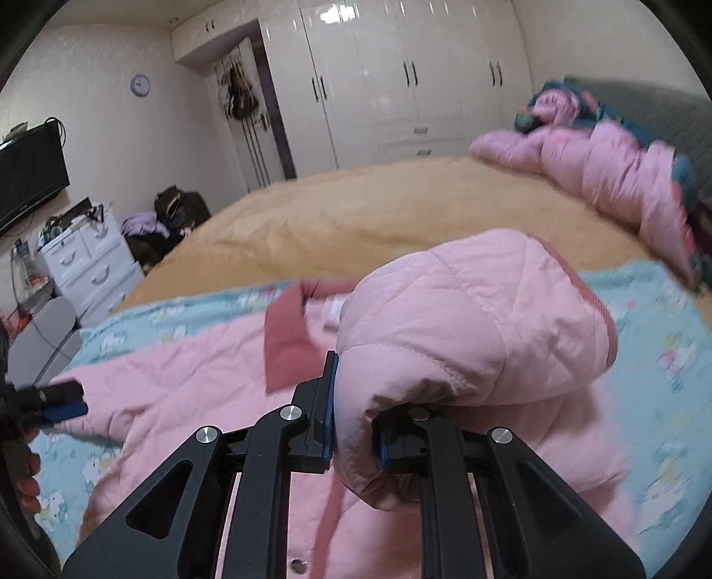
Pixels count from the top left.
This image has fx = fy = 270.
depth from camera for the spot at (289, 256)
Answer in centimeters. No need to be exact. Around 60 centimeters.
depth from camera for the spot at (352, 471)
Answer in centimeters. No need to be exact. Around 7 centimeters.
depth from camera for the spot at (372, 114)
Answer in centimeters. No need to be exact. Around 198 centimeters.
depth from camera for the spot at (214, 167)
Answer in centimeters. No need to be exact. Around 253 centimeters.
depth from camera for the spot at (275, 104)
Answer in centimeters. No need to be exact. Around 201 centimeters.
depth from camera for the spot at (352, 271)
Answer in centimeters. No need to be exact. Around 49 centimeters.
